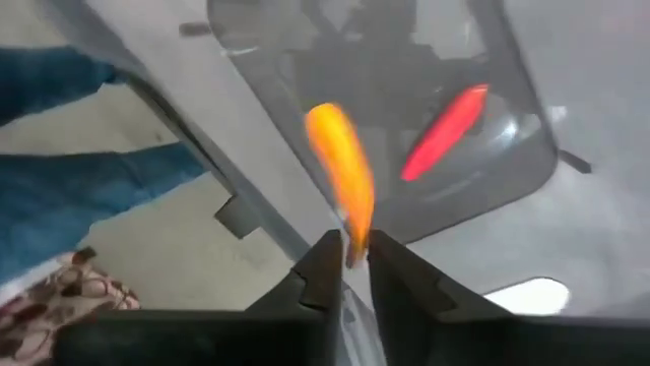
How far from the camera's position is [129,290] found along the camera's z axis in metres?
1.47

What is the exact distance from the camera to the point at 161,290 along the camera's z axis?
143.2 cm

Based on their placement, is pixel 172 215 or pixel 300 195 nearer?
pixel 300 195

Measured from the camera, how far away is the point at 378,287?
0.300 feet

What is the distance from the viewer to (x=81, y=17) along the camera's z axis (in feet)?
0.59

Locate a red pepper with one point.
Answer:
(445, 132)

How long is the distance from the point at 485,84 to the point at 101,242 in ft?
5.27

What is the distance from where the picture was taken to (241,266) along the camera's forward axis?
128.1cm

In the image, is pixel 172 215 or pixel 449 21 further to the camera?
pixel 172 215

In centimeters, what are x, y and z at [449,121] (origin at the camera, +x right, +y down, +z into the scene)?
(6.2, -3.2, 16.8)

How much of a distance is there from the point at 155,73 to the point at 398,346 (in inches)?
7.38

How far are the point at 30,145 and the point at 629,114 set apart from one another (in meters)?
1.58

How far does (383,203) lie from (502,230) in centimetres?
7.1

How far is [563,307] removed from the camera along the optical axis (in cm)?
20.9

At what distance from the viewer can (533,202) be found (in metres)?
0.18

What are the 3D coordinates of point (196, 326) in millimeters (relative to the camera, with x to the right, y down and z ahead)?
(-14, 15, 35)

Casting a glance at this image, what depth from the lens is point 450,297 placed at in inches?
2.52

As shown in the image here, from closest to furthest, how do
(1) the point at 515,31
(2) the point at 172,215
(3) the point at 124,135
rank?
(1) the point at 515,31, (3) the point at 124,135, (2) the point at 172,215

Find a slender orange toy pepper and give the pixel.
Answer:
[341, 170]
